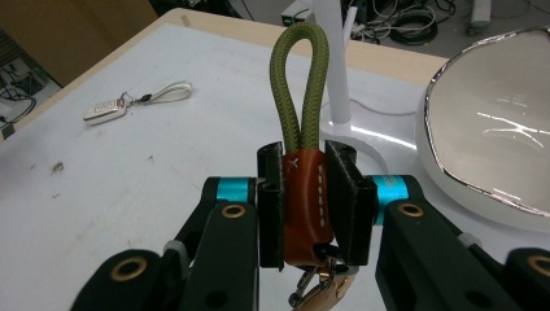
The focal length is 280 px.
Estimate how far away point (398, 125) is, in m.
0.283
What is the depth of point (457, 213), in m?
0.221
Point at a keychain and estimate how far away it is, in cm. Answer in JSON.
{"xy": [304, 201], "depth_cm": 9.1}
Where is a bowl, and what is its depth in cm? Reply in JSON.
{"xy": [500, 130], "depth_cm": 22.8}
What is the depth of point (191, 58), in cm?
48.9
